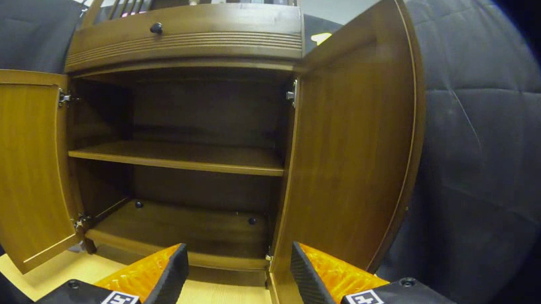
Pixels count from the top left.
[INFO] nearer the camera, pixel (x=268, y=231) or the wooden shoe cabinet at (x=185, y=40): wooden shoe cabinet at (x=185, y=40)
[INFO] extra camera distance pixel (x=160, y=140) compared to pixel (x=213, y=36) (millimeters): 345
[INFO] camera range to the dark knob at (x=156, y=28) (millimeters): 273
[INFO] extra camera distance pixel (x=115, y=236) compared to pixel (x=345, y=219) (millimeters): 245
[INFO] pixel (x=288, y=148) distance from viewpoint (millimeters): 361
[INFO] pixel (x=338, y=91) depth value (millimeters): 193
